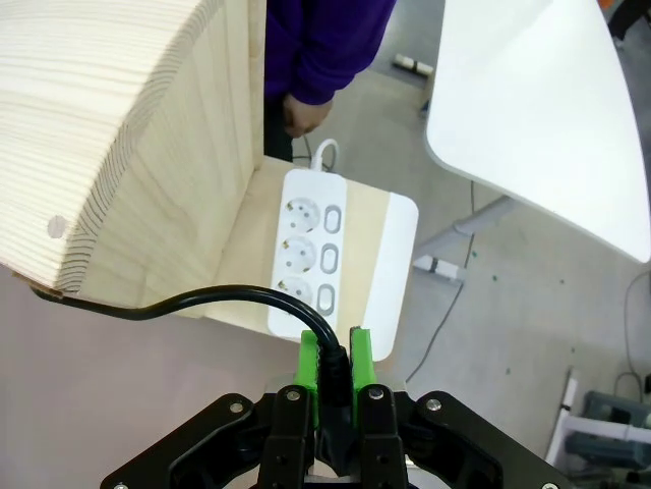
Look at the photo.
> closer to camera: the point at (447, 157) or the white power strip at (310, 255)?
the white power strip at (310, 255)
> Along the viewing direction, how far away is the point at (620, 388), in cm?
about 150.4 cm
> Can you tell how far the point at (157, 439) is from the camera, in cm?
about 38.1 cm
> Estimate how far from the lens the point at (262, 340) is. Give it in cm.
about 42.9 cm
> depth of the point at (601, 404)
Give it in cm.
about 134.5 cm
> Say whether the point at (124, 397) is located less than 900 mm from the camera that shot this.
yes
